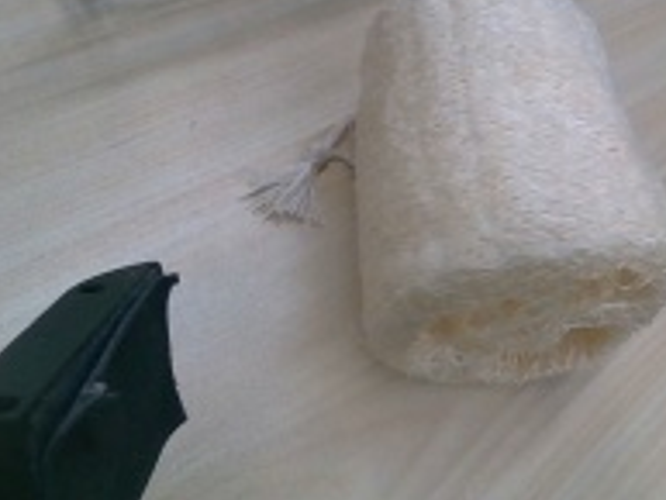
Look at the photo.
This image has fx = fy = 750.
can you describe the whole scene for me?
a cream, roughly cylindrical loofah lies on a pale wood-look surface, with its holey end facing the camera. a bit of string with a frayed end sticks out from its left side. a dark gripper part pokes in from the lower left, and the picture is a little blurry.
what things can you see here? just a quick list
loofah, frayed string, dark gripper, pale wood-look surface
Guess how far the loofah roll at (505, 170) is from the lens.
~135mm
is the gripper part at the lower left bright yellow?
no, the gripper part there is very dark, close to black.
